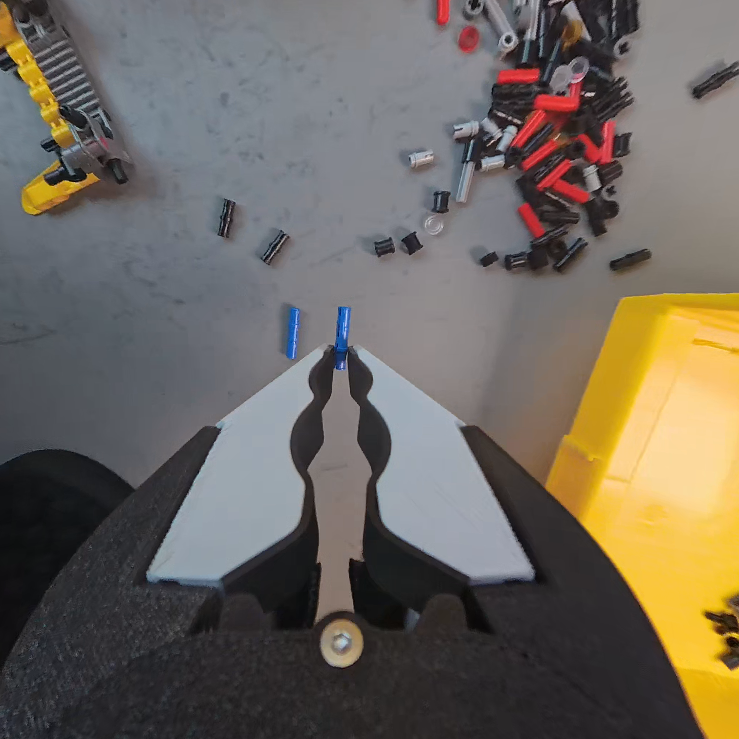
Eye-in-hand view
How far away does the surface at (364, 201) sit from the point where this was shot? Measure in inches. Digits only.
7.1
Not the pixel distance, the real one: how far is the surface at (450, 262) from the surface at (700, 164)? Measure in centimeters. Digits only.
11.4
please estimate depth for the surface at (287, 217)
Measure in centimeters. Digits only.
18.0
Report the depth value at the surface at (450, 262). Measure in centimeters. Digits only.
18.8
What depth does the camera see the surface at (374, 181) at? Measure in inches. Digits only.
7.0
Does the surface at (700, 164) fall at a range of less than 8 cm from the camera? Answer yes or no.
No.
